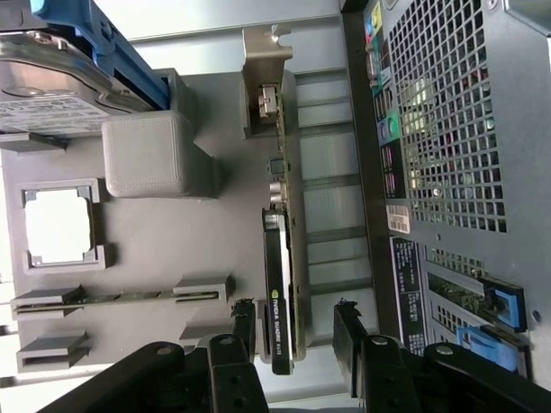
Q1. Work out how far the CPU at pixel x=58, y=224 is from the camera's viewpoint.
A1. 9.6 inches

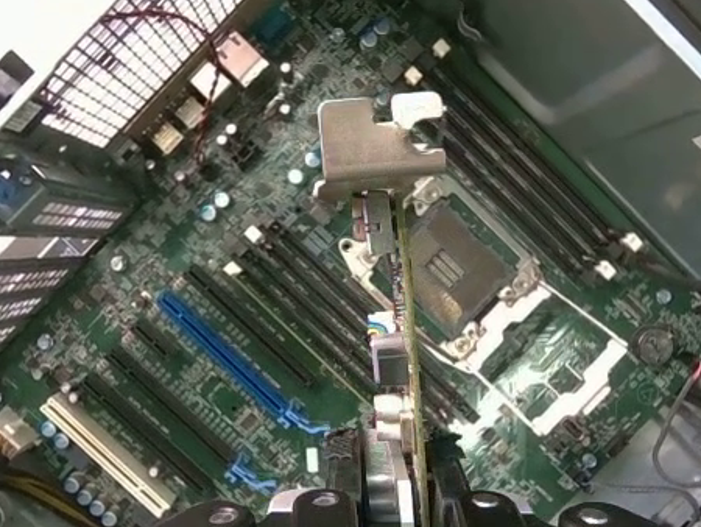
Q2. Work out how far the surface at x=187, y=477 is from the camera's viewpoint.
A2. 13.0 inches

